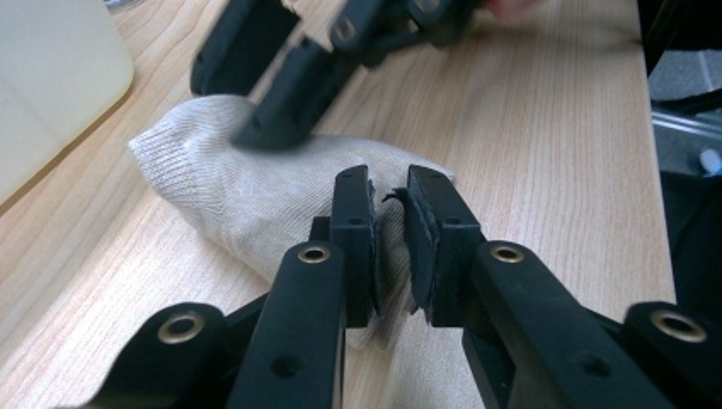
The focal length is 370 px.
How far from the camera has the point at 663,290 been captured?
0.123 metres

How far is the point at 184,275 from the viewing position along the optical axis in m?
0.122

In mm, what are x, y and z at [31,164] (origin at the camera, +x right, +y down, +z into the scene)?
(-122, -15, 135)

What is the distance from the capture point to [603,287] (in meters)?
0.123

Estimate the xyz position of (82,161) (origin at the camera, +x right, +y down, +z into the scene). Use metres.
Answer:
(-0.112, -0.018, 0.147)

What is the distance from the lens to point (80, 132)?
0.490ft

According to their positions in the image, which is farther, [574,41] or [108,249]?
[574,41]

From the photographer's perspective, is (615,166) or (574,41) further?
(574,41)

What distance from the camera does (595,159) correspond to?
0.153 metres

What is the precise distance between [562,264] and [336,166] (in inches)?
3.39

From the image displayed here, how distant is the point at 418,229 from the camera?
0.084 meters

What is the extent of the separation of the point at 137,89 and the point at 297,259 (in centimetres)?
15.2

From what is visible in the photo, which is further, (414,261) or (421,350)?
(421,350)

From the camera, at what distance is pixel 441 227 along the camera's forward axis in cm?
6.9

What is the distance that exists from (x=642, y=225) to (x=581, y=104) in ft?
0.209

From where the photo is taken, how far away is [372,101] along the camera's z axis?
0.168 meters

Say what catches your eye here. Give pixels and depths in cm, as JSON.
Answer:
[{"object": "cloth", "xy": [230, 190], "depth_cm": 9.8}]

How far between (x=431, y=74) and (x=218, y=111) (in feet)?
0.362
